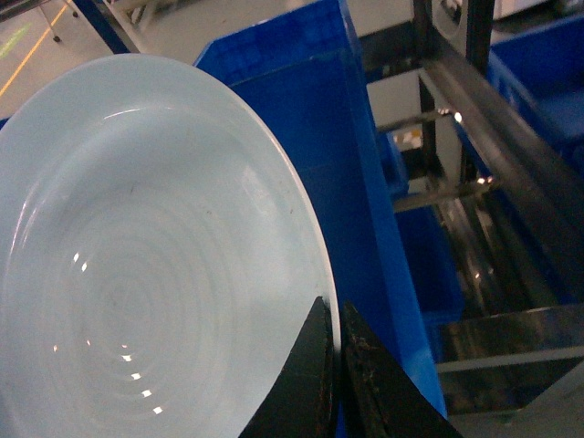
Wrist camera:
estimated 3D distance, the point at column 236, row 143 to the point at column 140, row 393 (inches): 4
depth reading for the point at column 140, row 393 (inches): 5
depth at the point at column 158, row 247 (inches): 5
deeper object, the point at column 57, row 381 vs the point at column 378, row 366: point at column 57, row 381
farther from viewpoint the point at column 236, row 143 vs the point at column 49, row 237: point at column 49, row 237
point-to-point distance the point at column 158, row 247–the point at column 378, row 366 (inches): 4
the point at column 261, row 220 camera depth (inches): 4
